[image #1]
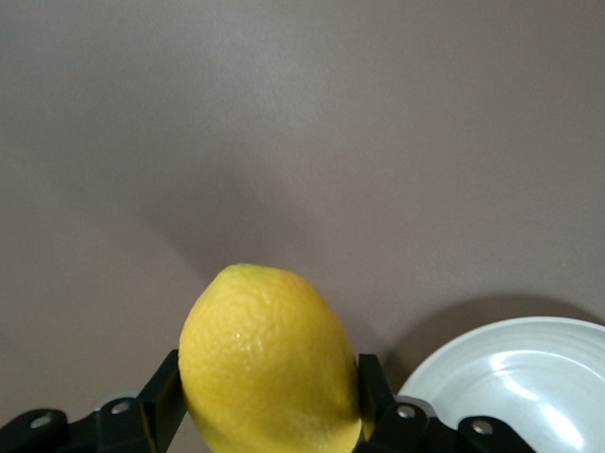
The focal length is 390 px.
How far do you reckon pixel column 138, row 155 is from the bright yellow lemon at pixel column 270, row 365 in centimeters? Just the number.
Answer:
22.1
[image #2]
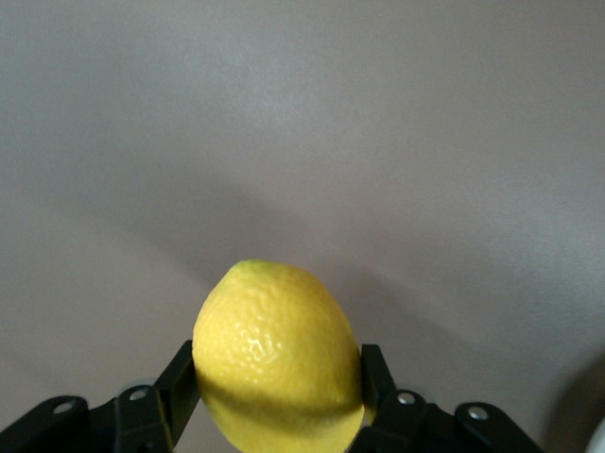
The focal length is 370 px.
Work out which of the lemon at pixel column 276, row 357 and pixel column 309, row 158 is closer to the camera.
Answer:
lemon at pixel column 276, row 357
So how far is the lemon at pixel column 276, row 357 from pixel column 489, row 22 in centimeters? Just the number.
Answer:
22.6
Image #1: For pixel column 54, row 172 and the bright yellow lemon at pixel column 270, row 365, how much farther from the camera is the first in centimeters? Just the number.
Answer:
17.4
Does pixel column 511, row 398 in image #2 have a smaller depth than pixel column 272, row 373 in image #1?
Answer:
nope
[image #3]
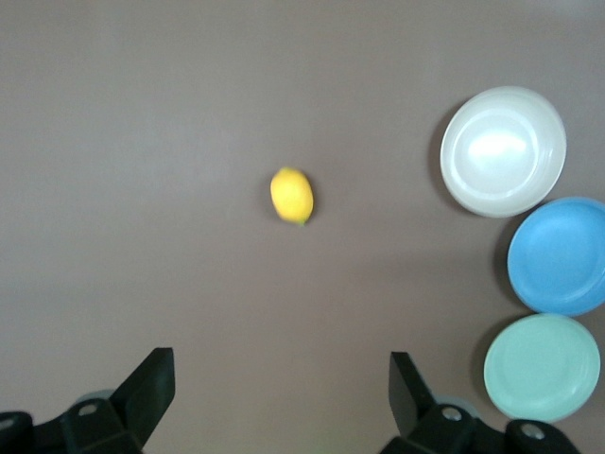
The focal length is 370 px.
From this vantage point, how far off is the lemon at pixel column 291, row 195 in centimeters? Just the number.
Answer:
55.6
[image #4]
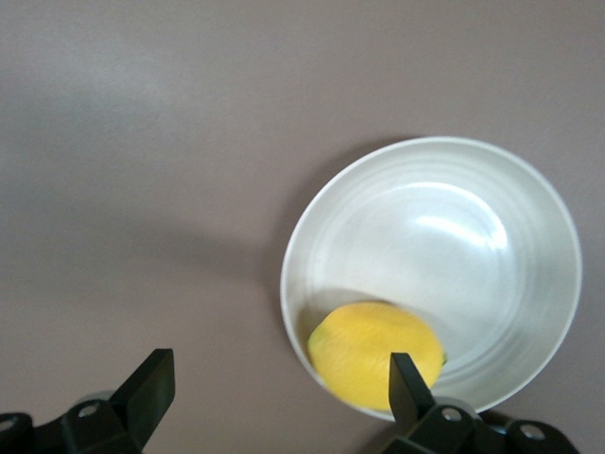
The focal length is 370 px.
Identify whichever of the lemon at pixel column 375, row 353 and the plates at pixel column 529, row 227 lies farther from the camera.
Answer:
plates
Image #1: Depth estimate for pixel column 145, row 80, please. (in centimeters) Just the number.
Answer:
28.5
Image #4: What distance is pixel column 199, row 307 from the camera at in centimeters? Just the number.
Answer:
27.1
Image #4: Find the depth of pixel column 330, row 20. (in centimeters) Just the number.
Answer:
23.6
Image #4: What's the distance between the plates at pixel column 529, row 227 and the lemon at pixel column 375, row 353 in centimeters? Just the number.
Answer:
14.0
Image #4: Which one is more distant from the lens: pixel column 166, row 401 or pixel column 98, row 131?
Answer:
pixel column 98, row 131
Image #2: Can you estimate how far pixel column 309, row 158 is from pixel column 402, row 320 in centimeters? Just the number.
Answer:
12.9
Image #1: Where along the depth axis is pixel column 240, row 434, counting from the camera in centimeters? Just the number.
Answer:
12.2
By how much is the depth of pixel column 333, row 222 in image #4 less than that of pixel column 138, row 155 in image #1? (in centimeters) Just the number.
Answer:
3.9
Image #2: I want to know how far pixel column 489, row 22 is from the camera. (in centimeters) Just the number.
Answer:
21.7
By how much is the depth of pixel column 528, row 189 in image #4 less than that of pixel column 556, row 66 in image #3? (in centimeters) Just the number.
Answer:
34.5
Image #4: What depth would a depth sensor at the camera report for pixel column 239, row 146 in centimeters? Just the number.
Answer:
25.0
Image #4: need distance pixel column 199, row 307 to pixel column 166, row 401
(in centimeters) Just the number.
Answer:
13.1
